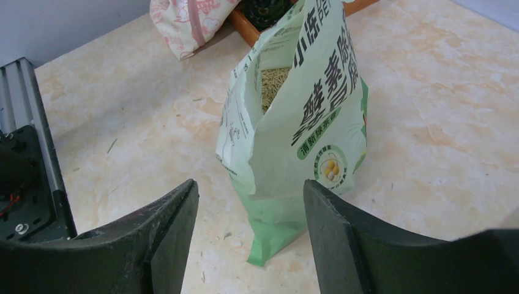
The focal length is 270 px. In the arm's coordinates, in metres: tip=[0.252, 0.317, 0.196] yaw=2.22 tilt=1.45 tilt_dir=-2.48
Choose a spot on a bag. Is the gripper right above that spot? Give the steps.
Bag: at (285, 146)
Going straight down, the gripper lands at: (272, 251)
Offset right in the picture ≈ 0.021 m
Offset up in the picture ≈ 0.046 m
Picture right, in the arm's axes = (cos(yaw), sin(yaw)) = (cos(2.22), sin(2.22)) = (-0.605, 0.797)
Picture up, in the arm's axes = (-sin(yaw), cos(yaw)) = (-0.797, -0.605)
Move = offset right × picture right + offset up × picture up = 0.021 × (-0.605, 0.797) + 0.046 × (-0.797, -0.605) = (-0.049, -0.011) m
Target = tip + move = (0.252, 0.317) + (-0.049, -0.011) = (0.203, 0.306) m
Length of the move = √((-0.049)² + (-0.011)²) = 0.050 m
Lined up (within 0.02 m)? 0.050 ≥ 0.02, so no
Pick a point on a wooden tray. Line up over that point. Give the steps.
Wooden tray: at (242, 24)
Going straight down, the gripper lands at: (272, 251)
Offset right in the picture ≈ -0.038 m
Offset up in the picture ≈ 0.360 m
Picture right, in the arm's axes = (cos(yaw), sin(yaw)) = (cos(2.22), sin(2.22)) = (-0.605, 0.797)
Picture up, in the arm's axes = (-sin(yaw), cos(yaw)) = (-0.797, -0.605)
Move = offset right × picture right + offset up × picture up = -0.038 × (-0.605, 0.797) + 0.360 × (-0.797, -0.605) = (-0.264, -0.248) m
Target = tip + move = (0.252, 0.317) + (-0.264, -0.248) = (-0.012, 0.069) m
Length of the move = √((-0.264)² + (-0.248)²) = 0.362 m
Already lined up (within 0.02 m)? 0.362 ≥ 0.02, so no
